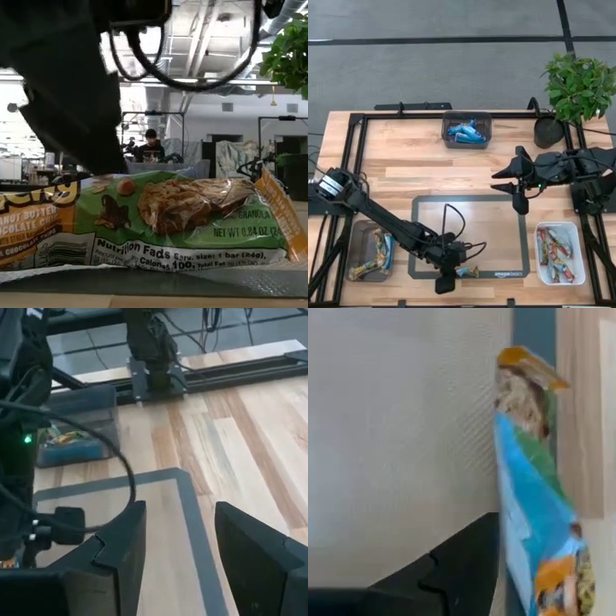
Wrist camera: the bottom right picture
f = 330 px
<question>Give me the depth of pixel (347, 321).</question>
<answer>It's roughly 147 mm from the lens.</answer>
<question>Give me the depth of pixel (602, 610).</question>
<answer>It's roughly 144 mm from the lens.</answer>
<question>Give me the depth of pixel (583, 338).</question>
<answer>It's roughly 169 mm from the lens.</answer>
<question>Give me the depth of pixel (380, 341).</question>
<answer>It's roughly 148 mm from the lens.</answer>
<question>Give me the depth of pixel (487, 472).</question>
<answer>It's roughly 146 mm from the lens.</answer>
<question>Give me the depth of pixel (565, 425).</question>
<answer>It's roughly 157 mm from the lens.</answer>
